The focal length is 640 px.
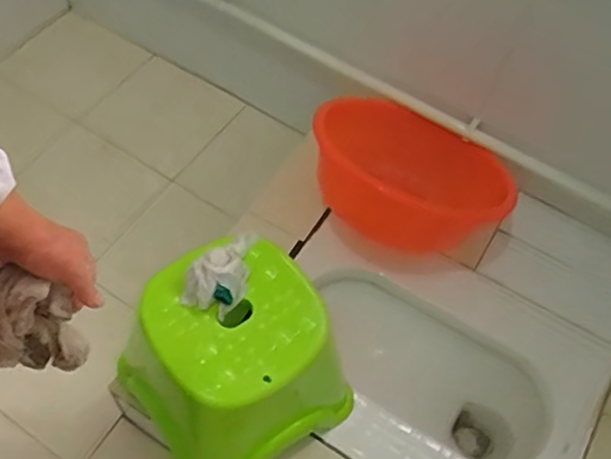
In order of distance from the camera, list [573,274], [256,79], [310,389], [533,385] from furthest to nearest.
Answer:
[256,79] → [573,274] → [533,385] → [310,389]

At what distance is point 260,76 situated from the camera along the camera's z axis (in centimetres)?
153.8

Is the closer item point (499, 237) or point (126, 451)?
point (126, 451)

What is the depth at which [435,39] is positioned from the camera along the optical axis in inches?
45.50

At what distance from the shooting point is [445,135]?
128.0 centimetres

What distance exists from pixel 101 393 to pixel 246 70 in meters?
0.823

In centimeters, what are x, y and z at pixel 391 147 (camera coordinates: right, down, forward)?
(16.9, -16.2, 126.4)

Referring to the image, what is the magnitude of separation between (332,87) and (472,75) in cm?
33.0

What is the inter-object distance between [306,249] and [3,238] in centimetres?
80.0

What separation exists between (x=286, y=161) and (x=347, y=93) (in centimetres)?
37.9

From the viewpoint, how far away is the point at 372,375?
51.01 inches

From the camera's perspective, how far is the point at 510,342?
1.164 m

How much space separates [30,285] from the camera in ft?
1.775

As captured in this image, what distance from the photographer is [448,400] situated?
1246 mm

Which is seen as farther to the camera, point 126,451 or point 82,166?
point 82,166

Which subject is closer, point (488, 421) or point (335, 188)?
point (335, 188)

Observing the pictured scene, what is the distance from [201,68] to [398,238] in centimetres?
80.3

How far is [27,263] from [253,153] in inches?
49.05

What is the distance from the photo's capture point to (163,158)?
59.66 inches

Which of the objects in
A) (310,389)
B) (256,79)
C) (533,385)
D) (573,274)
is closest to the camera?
(310,389)

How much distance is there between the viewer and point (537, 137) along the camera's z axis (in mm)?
1352

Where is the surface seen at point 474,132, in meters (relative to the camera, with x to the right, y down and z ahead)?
(0.337, -0.194, 1.283)

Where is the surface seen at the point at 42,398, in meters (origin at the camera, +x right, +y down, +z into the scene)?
(-0.503, 0.323, 1.193)
